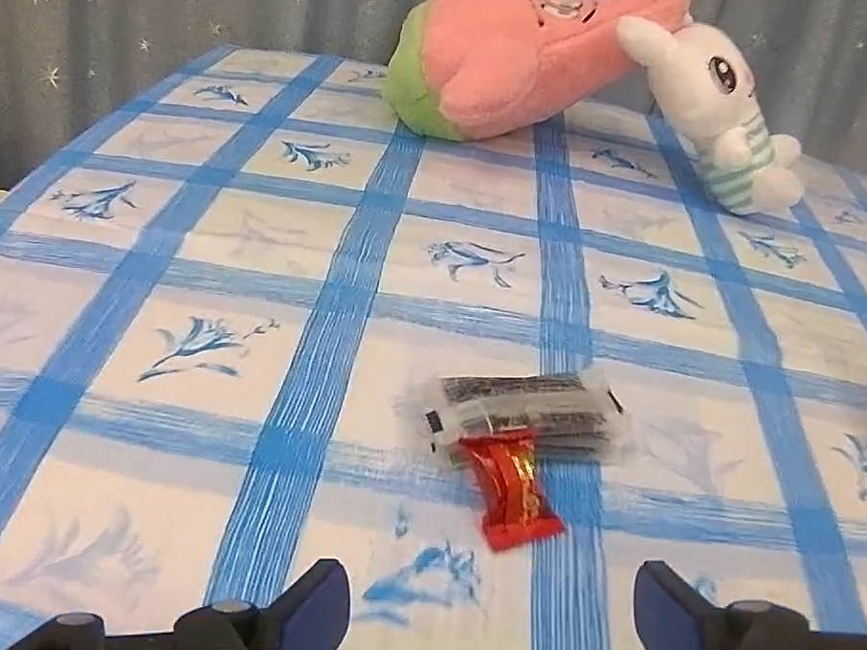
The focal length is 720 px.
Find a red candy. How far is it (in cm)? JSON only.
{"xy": [516, 518], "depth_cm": 27.1}
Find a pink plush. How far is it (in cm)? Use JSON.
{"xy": [495, 56], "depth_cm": 46.1}
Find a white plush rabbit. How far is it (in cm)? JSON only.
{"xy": [697, 73], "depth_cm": 45.8}
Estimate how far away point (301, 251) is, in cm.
38.2
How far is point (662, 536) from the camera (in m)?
0.285
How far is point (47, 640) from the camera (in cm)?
7.9
